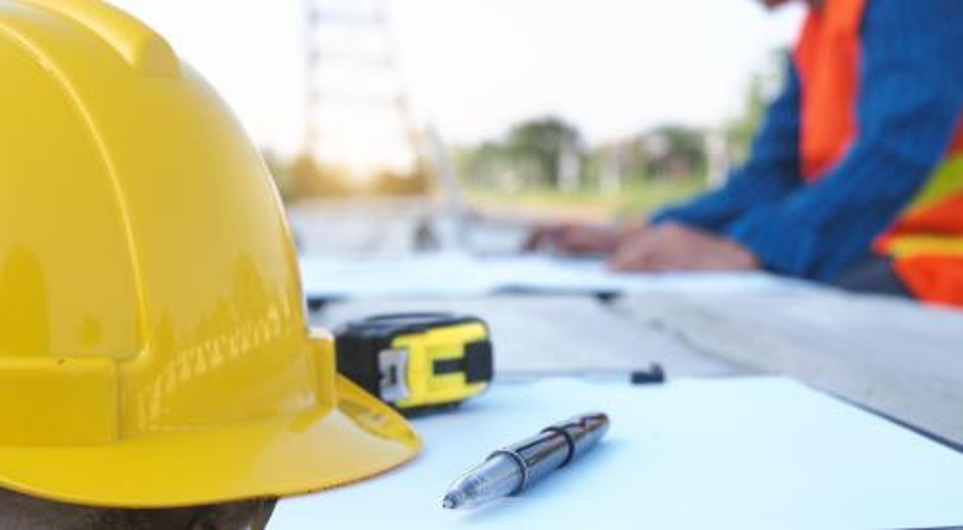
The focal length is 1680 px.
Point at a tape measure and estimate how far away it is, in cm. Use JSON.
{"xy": [416, 359], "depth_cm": 85.3}
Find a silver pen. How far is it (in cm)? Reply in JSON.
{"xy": [526, 461], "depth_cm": 76.5}
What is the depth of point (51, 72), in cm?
77.5
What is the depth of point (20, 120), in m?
0.764
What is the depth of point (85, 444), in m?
0.758
